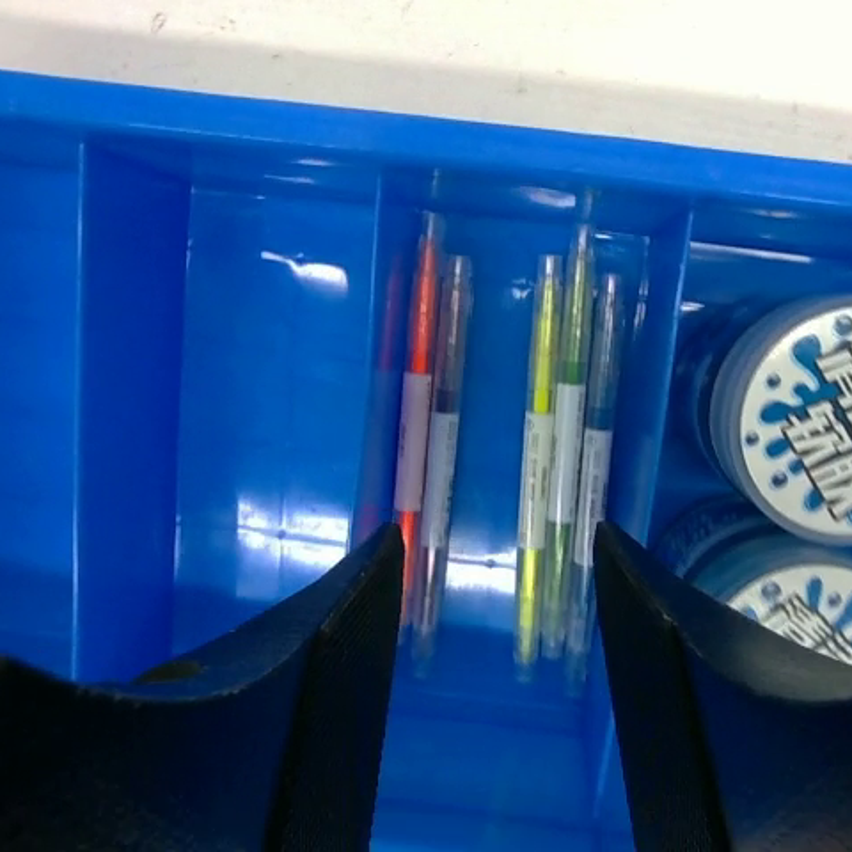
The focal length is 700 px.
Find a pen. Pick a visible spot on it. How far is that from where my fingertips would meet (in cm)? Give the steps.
Where the fingertips would meet: pixel (499, 521), depth ≈ 14.9 cm
Pen: pixel (545, 327), depth ≈ 23.5 cm
Ahead = object depth - fingertip depth = 23.5 - 14.9 = 8.6 cm
Right of the fingertips ≈ 1.5 cm
Down from the fingertips ≈ -5.5 cm
Total distance = sqrt(ahead^2 + right^2 + down^2) = sqrt(8.6^2 + 1.5^2 + (-5.5)^2) = 10.3 cm
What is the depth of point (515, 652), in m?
0.259
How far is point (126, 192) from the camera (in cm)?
20.5
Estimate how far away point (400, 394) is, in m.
0.240
